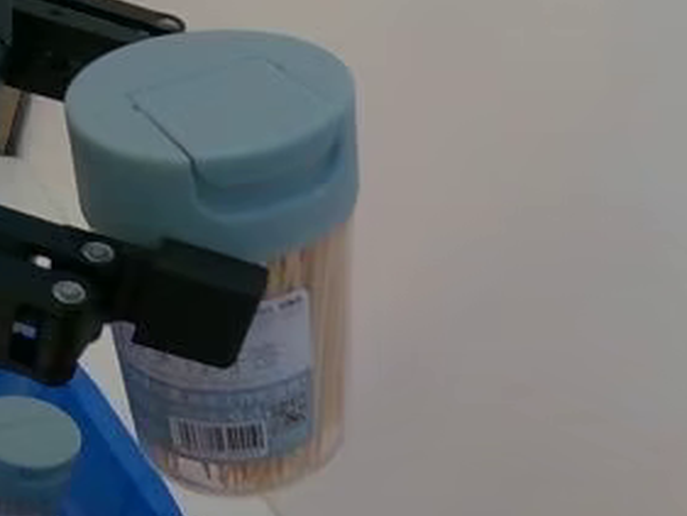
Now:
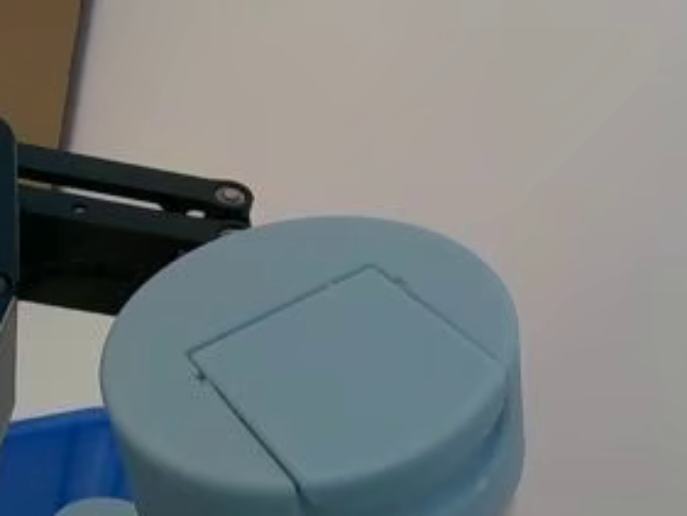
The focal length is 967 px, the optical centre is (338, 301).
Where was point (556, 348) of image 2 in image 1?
[452, 299]
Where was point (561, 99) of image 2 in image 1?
[475, 76]
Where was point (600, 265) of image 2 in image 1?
[495, 226]
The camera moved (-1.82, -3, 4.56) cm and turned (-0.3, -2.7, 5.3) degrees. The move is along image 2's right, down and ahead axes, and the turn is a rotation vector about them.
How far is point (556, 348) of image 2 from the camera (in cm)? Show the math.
Same point in image 1: (452, 299)
Lens distortion: small
Corrected for the turn = (452, 299) rotated by (0.3, 2.7, -5.3) degrees = (498, 281)
Shift in y = 281 − 348 = -67 px
Pixels from centre = 281 − 301 = -20 px
Depth = (focal length × move down − pixels from centre × move ahead) ÷ shift = (967 × (-3) − (-20) × 4.56) ÷ (-67) = (-2901 − (-91.2)) ÷ (-67) = -2809.8 ÷ (-67) = 41.9 cm
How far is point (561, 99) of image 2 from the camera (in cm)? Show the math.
Same point in image 1: (475, 76)
Lens distortion: small
Corrected for the turn = (475, 76) rotated by (0.3, 2.7, -5.3) degrees = (500, 55)
Shift in x = 500 − 561 = -61 px
Pixels from centre = 500 − 338 = 162 px
Depth = (focal length × move right − pixels from centre × move ahead) ÷ shift = (967 × (-1.82) − 162 × 4.56) ÷ (-61) = (-1759.94 − 738.72) ÷ (-61) = -2498.66 ÷ (-61) = 41.0 cm
